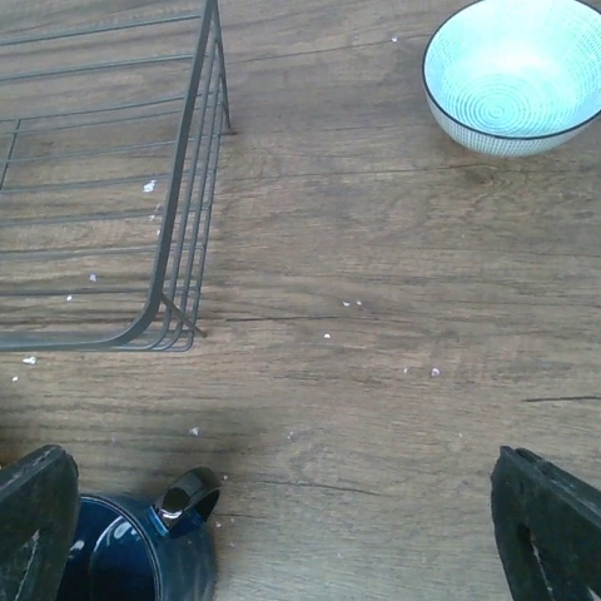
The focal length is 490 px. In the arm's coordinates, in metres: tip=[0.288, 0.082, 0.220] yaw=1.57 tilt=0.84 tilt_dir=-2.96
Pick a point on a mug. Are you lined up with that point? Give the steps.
Mug: pixel (130, 547)
Spot straight below the gripper: (353, 492)
Error right in the image: about -0.124 m
Error up in the image: about -0.031 m
Image right, in the arm's axes = (cos(yaw), sin(yaw)) = (cos(1.57), sin(1.57)) = (0.001, 1.000)
Image up, in the arm's axes = (-sin(yaw), cos(yaw)) = (-1.000, 0.001)
Move = error right * image right + error up * image up = -0.124 * (0.001, 1.000) + (-0.031) * (-1.000, 0.001) = (0.031, -0.124) m
Target = tip + move = (0.288, 0.082) + (0.031, -0.124) = (0.319, -0.042) m
Length of the move = sqrt(0.031^2 + (-0.124)^2) = 0.128 m
Lined up (within 0.02 m)? 0.128 >= 0.02, so no
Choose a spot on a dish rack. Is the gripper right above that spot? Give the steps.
Dish rack: pixel (49, 157)
Spot straight below the gripper: (353, 492)
Error right in the image: about -0.247 m
Error up in the image: about 0.268 m
Image right, in the arm's axes = (cos(yaw), sin(yaw)) = (cos(1.57), sin(1.57)) = (0.001, 1.000)
Image up, in the arm's axes = (-sin(yaw), cos(yaw)) = (-1.000, 0.001)
Move = error right * image right + error up * image up = -0.247 * (0.001, 1.000) + 0.268 * (-1.000, 0.001) = (-0.268, -0.247) m
Target = tip + move = (0.288, 0.082) + (-0.268, -0.247) = (0.020, -0.165) m
Length of the move = sqrt((-0.268)^2 + (-0.247)^2) = 0.364 m
Lined up (within 0.02 m)? 0.364 >= 0.02, so no
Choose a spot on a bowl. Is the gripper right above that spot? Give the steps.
Bowl: pixel (520, 74)
Spot straight below the gripper: (353, 492)
Error right in the image: about 0.127 m
Error up in the image: about 0.262 m
Image right, in the arm's axes = (cos(yaw), sin(yaw)) = (cos(1.57), sin(1.57)) = (0.001, 1.000)
Image up, in the arm's axes = (-sin(yaw), cos(yaw)) = (-1.000, 0.001)
Move = error right * image right + error up * image up = 0.127 * (0.001, 1.000) + 0.262 * (-1.000, 0.001) = (-0.262, 0.127) m
Target = tip + move = (0.288, 0.082) + (-0.262, 0.127) = (0.026, 0.209) m
Length of the move = sqrt((-0.262)^2 + 0.127^2) = 0.291 m
Lined up (within 0.02 m)? 0.291 >= 0.02, so no
